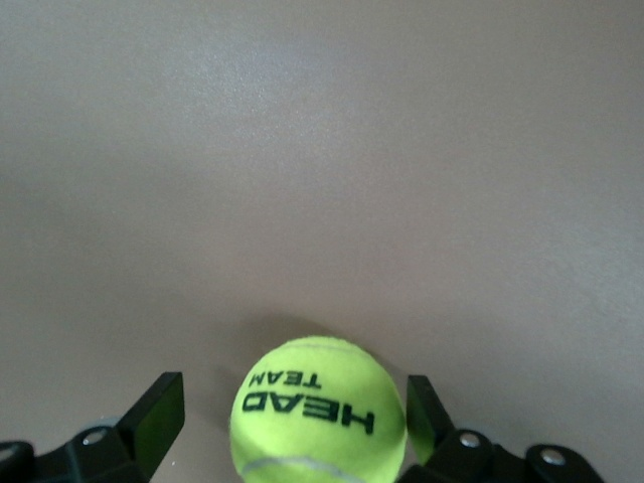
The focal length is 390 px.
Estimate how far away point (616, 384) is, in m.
0.175
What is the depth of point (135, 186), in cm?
18.7
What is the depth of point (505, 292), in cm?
17.7
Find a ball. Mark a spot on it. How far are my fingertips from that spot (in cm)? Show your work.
Where the fingertips would meet: pixel (298, 384), depth ≈ 16.4 cm
Ball: pixel (319, 412), depth ≈ 13.2 cm
Ahead = object depth − fingertip depth = 13.2 − 16.4 = -3.2 cm
Right of the fingertips ≈ 0.9 cm
Down from the fingertips ≈ -0.2 cm
Total distance = √(ahead² + right² + down²) = √((-3.2)² + 0.9² + (-0.2)²) = 3.3 cm
